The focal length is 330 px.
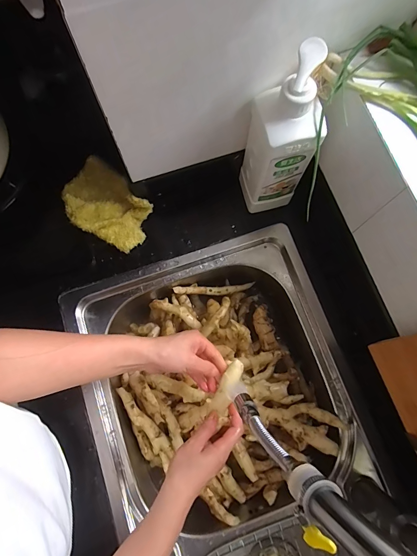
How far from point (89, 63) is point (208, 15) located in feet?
0.392

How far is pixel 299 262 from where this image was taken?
59.8cm

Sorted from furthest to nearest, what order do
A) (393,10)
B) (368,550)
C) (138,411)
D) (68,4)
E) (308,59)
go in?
(138,411), (393,10), (308,59), (68,4), (368,550)

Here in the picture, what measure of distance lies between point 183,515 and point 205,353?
0.631 feet

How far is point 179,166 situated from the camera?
0.510 m

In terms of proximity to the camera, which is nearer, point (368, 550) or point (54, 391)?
point (368, 550)

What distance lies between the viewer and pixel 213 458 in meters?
0.407

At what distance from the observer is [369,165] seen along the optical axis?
17.86 inches

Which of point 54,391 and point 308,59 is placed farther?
point 54,391

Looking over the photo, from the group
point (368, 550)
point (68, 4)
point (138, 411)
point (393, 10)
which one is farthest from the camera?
point (138, 411)

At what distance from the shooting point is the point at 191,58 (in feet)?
1.123

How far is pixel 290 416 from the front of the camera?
0.544 meters

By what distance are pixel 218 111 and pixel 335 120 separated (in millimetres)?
160

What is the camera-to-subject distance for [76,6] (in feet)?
0.856

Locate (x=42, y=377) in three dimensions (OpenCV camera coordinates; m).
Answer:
(-0.191, 0.115, 0.379)

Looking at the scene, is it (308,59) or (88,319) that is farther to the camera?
(88,319)

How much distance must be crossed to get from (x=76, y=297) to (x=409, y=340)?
1.615 ft

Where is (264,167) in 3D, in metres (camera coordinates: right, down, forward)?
(0.078, -0.151, 0.452)

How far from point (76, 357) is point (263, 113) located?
37.0cm

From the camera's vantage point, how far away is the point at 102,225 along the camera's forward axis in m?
0.554

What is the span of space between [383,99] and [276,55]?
0.133 m

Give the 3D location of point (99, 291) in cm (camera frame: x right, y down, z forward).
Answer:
(-18.4, 2.2, 55.8)

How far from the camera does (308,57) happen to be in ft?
1.053
